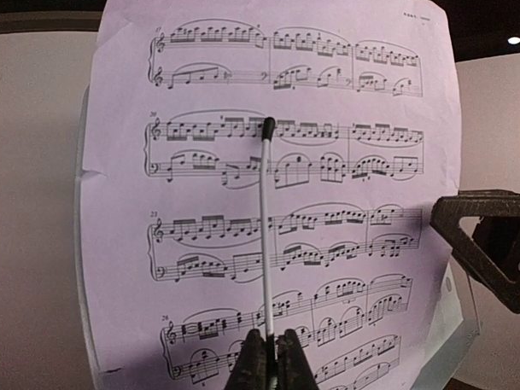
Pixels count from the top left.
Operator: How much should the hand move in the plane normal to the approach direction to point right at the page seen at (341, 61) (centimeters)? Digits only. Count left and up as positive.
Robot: (-3.8, 9.4)
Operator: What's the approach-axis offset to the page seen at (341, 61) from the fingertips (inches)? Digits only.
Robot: 3.8
